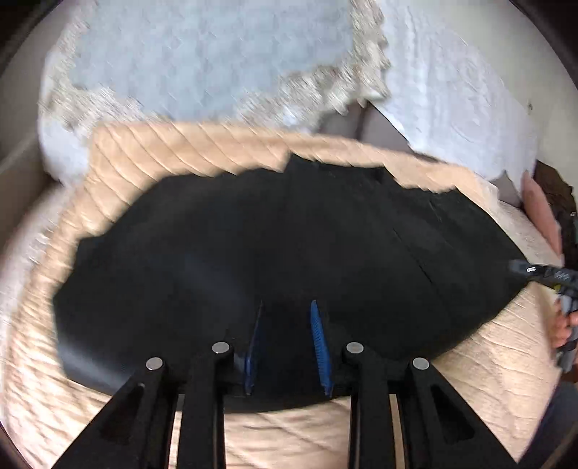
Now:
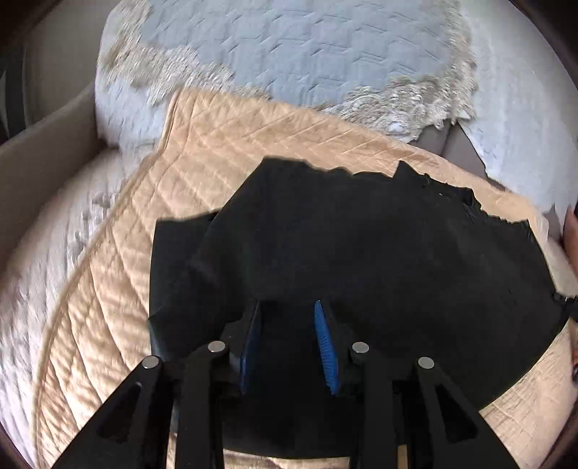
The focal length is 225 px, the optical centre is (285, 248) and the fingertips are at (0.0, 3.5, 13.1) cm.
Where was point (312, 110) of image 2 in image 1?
[203, 124]
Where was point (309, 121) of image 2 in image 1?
[202, 134]
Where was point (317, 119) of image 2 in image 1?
[209, 131]
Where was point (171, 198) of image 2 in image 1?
[90, 220]
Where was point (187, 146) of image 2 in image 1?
[105, 175]
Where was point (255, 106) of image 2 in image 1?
[154, 131]
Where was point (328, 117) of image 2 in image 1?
[221, 126]
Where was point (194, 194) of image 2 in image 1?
[105, 215]
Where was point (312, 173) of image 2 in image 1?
[203, 182]
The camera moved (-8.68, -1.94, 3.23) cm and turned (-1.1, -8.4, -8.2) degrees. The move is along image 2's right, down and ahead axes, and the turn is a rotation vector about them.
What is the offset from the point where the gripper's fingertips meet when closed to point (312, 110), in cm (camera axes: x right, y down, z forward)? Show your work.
In image 1: (203, 124)
Lens distortion: too large to triangulate
Estimated depth ≈ 26.6 cm
Right of the camera ≈ 3.7 cm
Down from the camera ≈ -19.1 cm
From the fingertips = (right, down, depth) - fingertips = (3.7, -19.1, 26.6) - (0.0, 3.5, 13.1) = (3.7, -22.6, 13.5) cm
Between the fingers? no
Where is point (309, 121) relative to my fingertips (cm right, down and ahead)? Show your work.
In image 1: (202, 134)
Lens distortion: too large to triangulate
Estimated depth ≈ 26.6 cm
Right of the camera ≈ 3.2 cm
Down from the camera ≈ -17.1 cm
From the fingertips = (right, down, depth) - fingertips = (3.2, -17.1, 26.6) - (0.0, 3.5, 13.1) = (3.2, -20.6, 13.5) cm
Between the fingers? no
